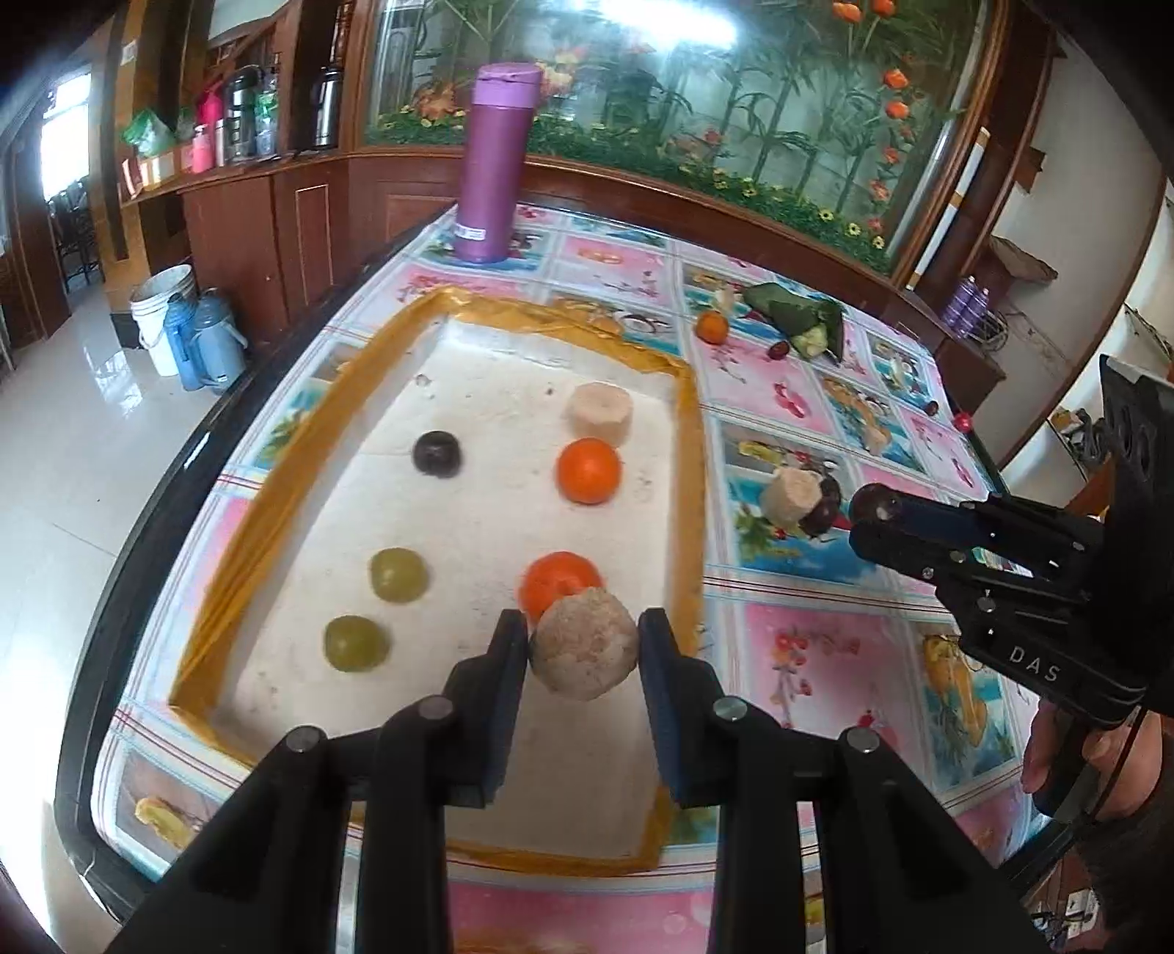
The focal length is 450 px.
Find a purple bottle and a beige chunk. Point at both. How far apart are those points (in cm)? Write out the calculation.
Purple bottle: pixel (495, 227), depth ≈ 38.6 cm
Beige chunk: pixel (585, 641), depth ≈ 11.0 cm
Difference in the image plane ≈ 32.5 cm
Depth difference = 38.6 − 11.0 = 27.6 cm
Total distance = √(difference in the image plane² + depth difference²) = √(32.5² + 27.6²) = 42.6 cm
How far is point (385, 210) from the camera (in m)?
1.043
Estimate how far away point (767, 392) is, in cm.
36.4
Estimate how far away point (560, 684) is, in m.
0.108
